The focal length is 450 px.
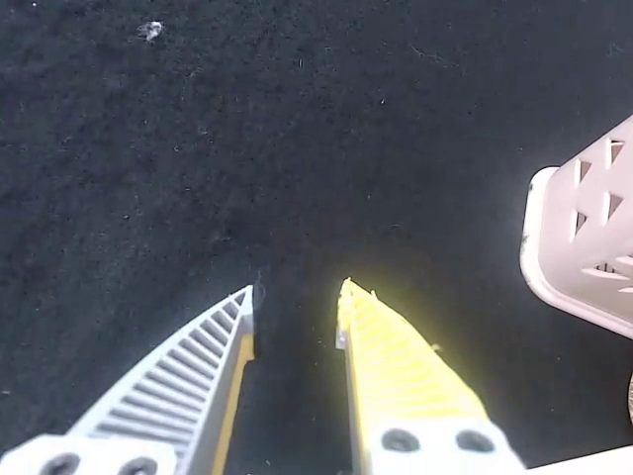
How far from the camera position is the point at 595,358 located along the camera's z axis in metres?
0.18

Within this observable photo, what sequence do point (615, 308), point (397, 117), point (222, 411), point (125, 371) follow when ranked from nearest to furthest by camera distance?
point (222, 411), point (125, 371), point (615, 308), point (397, 117)

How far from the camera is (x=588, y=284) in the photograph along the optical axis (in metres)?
0.16

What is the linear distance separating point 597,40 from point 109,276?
28.9 centimetres

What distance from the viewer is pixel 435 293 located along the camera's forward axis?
0.18 meters

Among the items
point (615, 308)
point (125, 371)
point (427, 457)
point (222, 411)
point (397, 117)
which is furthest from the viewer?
point (397, 117)

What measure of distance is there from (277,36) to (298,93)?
32 millimetres

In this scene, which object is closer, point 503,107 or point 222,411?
point 222,411

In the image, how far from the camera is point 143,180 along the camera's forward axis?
0.17m

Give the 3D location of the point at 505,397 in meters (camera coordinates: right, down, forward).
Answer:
(0.075, 0.061, 0.169)

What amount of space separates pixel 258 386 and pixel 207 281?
40 millimetres

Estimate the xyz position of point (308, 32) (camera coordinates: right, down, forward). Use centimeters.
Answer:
(0.1, -9.5, 21.4)

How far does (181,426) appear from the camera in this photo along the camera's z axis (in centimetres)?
8.3

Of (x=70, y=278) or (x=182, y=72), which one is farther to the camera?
(x=182, y=72)

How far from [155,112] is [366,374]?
0.13 metres

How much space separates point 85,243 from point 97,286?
0.052 ft

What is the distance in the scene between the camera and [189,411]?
0.287 ft

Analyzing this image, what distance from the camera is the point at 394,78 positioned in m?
0.21

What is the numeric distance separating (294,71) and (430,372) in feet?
0.49

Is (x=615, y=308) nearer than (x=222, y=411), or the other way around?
(x=222, y=411)

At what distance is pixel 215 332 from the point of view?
0.12 m

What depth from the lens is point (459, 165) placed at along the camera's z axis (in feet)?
0.67

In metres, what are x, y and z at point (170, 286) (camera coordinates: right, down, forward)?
(-0.047, 0.019, 0.157)
